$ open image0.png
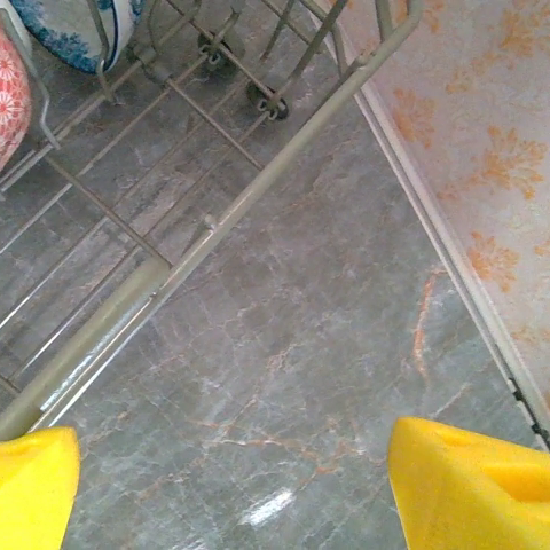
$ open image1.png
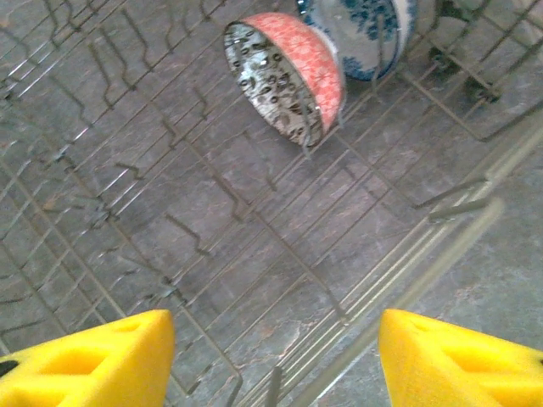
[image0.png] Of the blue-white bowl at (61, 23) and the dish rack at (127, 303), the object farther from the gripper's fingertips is the blue-white bowl.
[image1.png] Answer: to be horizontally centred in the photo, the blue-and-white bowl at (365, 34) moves left.
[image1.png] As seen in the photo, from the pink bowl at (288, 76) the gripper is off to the left.
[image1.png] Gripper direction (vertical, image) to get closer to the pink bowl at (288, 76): up.
